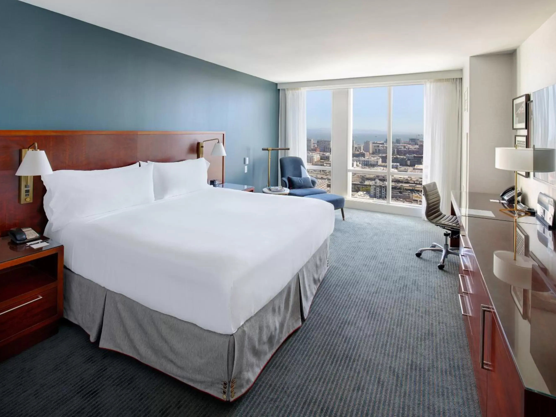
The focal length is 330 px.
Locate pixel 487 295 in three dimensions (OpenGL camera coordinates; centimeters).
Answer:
(91, -38, -141)

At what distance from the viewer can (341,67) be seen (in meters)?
5.02

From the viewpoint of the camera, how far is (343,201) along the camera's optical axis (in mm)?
5542

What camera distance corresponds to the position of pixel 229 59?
4560 millimetres

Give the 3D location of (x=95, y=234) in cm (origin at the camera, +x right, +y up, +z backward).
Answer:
(-131, -18, -235)

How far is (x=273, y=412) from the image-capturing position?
1.75 meters

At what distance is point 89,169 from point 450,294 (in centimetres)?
366

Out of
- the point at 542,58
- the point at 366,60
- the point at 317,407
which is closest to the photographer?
the point at 317,407

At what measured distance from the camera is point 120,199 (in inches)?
120

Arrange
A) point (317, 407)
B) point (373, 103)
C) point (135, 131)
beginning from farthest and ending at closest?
point (373, 103) > point (135, 131) > point (317, 407)

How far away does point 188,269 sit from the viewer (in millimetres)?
1805

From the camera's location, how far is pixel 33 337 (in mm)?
2284

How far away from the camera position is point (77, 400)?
5.98 ft

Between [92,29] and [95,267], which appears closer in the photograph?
[95,267]

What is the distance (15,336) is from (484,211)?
3.86 m

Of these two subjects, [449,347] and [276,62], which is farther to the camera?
[276,62]

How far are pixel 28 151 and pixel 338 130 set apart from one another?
522 centimetres

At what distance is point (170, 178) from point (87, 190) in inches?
40.9

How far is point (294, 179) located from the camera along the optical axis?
5.93m

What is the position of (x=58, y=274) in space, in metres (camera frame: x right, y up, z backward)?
(-1.59, -0.48, -2.37)

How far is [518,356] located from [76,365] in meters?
2.38

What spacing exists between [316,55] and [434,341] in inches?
143

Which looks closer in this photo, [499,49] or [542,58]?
[542,58]
